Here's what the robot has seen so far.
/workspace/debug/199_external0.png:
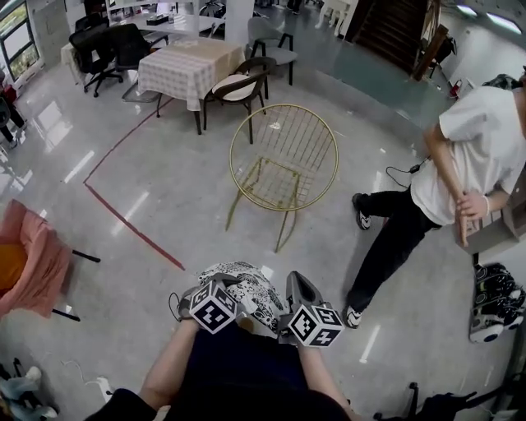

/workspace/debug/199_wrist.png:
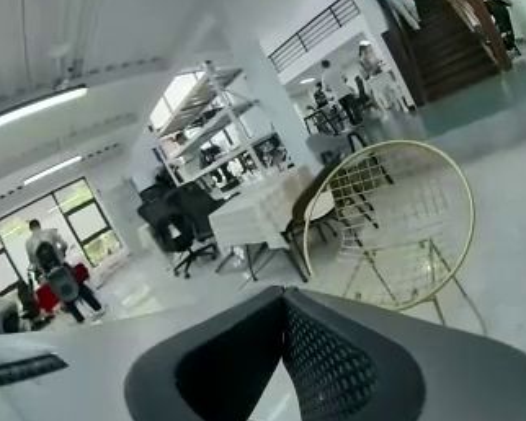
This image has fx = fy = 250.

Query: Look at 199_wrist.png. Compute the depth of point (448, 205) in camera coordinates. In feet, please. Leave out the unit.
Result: 4.4
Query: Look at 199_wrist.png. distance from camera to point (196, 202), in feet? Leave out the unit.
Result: 7.4
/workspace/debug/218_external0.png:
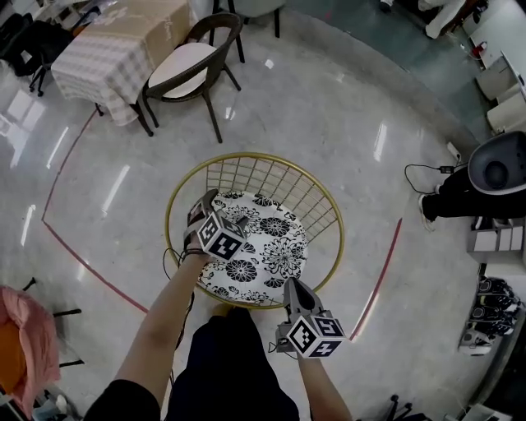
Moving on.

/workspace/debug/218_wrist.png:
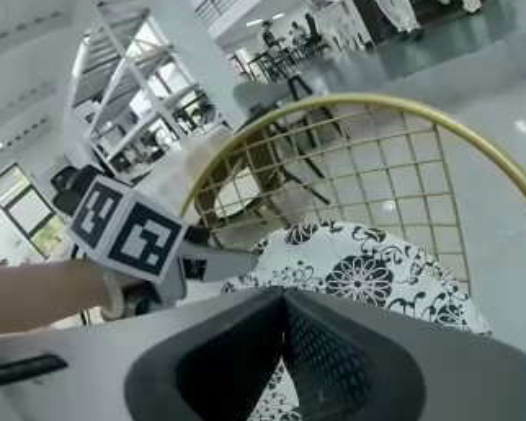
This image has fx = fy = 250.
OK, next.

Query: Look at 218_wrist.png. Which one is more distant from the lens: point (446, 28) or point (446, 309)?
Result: point (446, 28)
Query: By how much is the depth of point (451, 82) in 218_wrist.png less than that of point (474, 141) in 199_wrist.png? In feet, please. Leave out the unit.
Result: 1.3
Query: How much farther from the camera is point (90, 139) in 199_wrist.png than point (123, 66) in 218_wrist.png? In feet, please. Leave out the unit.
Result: 8.4
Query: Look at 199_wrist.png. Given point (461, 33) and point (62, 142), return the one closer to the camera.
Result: point (461, 33)
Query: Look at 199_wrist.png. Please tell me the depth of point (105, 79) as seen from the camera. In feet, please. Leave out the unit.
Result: 8.6
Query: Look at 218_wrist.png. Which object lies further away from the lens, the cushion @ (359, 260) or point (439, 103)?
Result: point (439, 103)
